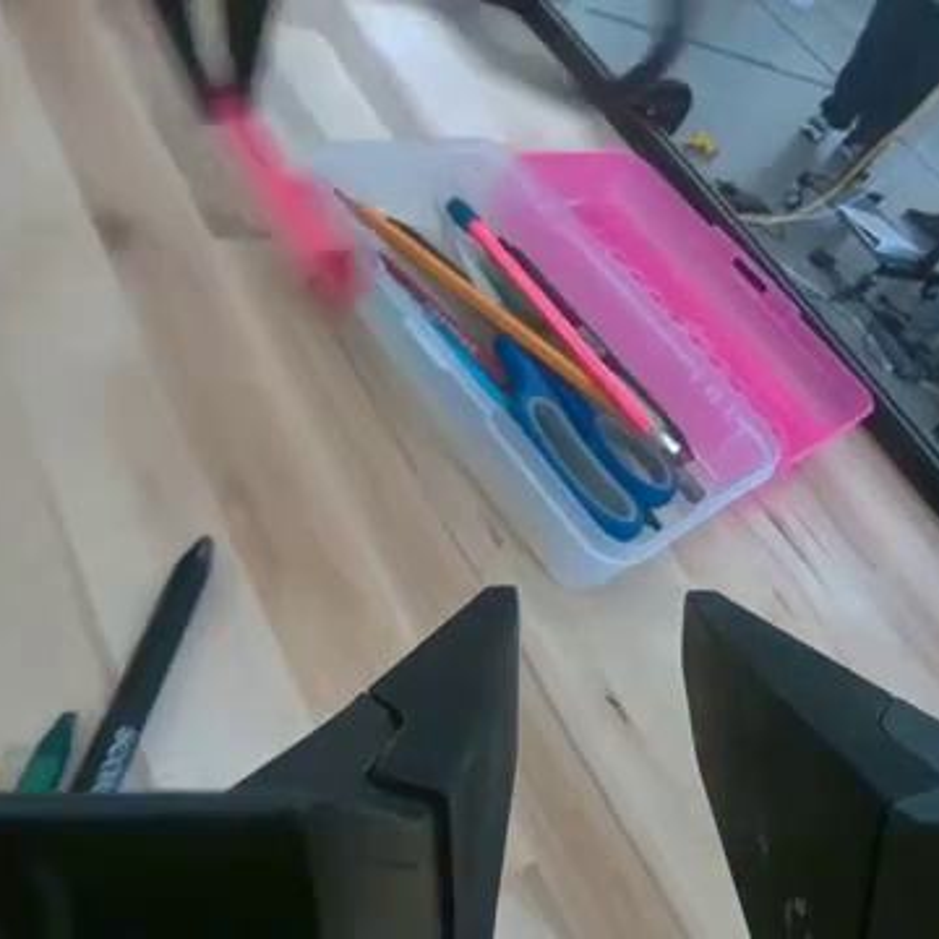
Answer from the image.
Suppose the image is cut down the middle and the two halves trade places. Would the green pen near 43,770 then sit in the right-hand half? yes
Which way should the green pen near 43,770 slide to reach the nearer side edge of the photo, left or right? left
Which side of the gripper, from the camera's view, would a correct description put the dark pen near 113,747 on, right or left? left
